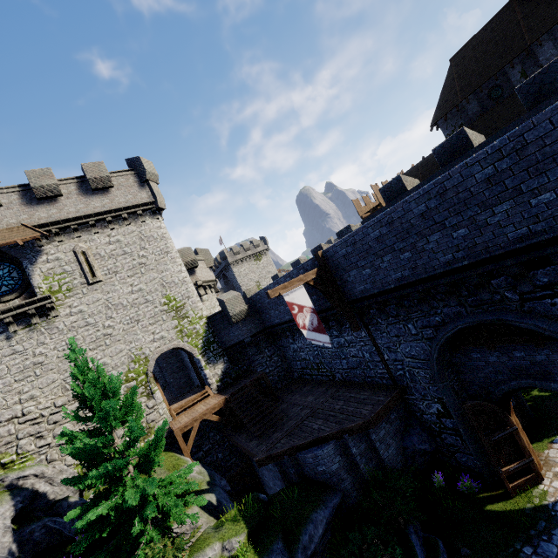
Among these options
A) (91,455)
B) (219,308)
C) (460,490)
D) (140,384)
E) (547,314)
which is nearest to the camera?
(547,314)

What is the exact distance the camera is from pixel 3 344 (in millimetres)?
15055

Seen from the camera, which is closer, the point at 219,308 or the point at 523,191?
the point at 523,191

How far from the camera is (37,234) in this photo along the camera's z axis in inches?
636

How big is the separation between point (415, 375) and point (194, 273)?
19.4m

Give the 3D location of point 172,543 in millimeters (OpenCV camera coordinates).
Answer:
(-3547, 8788, 9266)

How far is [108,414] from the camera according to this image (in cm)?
945

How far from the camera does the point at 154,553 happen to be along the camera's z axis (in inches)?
330

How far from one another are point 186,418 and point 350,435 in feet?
31.9

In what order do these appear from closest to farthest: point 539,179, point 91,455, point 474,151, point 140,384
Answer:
point 539,179 → point 91,455 → point 474,151 → point 140,384

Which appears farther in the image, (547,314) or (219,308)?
(219,308)

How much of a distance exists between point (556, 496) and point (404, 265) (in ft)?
29.8

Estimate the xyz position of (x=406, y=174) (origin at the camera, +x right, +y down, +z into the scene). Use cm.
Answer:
(1602, -1307, 3500)

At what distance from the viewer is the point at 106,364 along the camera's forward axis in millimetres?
16844

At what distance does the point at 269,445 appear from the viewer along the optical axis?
12852mm

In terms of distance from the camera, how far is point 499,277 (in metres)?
8.02

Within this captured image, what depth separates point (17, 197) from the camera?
55.2 feet

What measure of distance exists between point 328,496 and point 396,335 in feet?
22.3

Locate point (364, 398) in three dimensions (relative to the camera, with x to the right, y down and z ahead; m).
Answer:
(3.95, 5.57, 12.96)

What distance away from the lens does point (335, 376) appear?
650 inches

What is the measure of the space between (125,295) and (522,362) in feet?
66.7

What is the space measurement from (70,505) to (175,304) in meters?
11.1

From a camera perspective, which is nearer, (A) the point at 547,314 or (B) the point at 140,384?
(A) the point at 547,314
